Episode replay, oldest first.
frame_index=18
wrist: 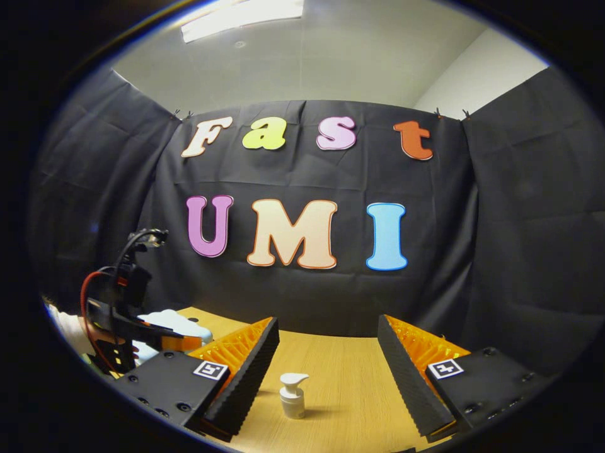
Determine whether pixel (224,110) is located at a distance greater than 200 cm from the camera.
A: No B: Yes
A
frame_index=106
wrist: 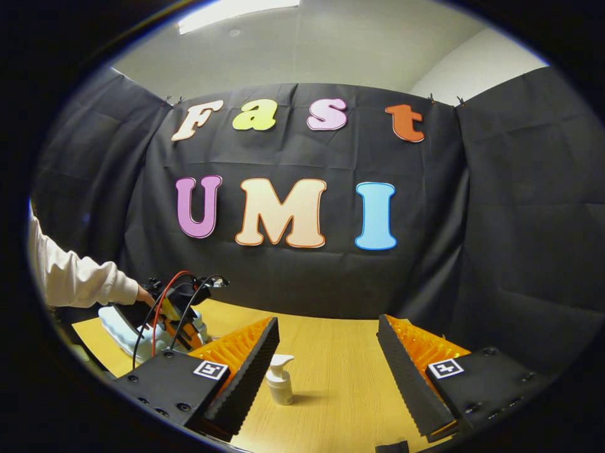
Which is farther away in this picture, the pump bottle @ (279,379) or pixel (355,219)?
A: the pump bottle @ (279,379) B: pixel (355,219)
B
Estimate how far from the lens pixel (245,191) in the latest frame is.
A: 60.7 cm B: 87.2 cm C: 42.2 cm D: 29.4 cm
B
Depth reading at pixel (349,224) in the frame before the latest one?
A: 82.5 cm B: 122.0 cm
A
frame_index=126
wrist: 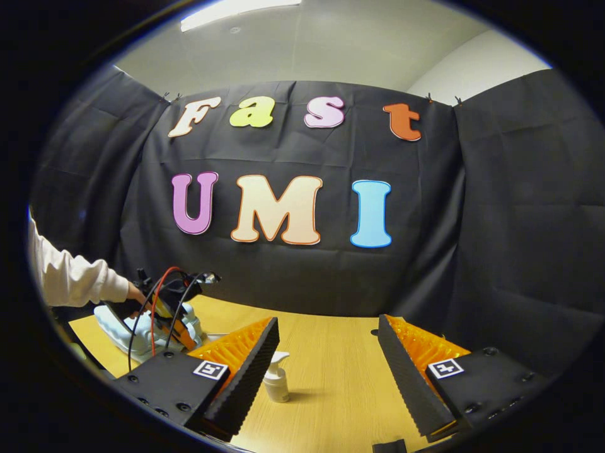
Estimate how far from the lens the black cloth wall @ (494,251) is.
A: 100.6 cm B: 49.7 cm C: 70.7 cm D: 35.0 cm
B
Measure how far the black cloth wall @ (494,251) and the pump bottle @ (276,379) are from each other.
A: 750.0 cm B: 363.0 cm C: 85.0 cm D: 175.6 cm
C
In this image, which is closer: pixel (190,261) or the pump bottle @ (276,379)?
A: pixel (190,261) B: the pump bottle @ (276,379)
B
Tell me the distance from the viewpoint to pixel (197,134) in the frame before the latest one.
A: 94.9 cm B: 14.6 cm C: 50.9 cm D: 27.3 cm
A
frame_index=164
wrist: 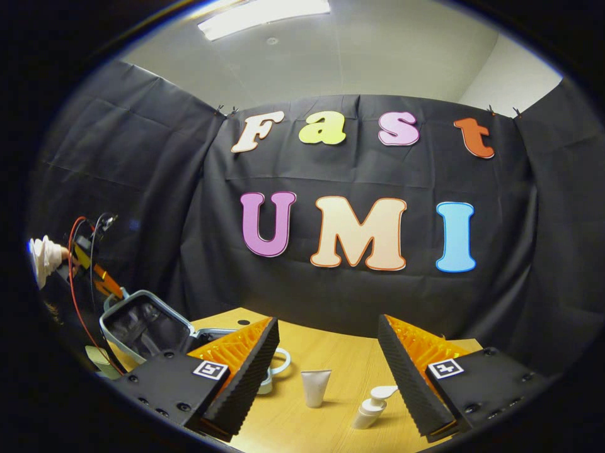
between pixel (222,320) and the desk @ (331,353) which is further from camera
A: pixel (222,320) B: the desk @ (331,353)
A
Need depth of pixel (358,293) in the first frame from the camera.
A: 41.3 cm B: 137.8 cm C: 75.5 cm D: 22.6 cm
C
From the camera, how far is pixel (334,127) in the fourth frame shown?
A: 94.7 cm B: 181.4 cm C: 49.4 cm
A
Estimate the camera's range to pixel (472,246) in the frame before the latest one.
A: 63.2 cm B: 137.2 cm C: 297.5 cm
A
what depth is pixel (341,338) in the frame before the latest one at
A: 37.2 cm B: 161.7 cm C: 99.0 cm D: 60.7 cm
D
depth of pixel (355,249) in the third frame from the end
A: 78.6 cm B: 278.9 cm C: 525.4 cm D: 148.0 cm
A
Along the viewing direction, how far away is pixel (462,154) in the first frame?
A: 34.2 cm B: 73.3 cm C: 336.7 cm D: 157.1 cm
B
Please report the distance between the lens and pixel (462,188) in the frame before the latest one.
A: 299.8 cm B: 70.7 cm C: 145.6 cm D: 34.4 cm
B
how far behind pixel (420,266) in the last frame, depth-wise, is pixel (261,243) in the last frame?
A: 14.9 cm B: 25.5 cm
B
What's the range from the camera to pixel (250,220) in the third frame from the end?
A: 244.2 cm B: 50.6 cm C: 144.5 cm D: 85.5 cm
D
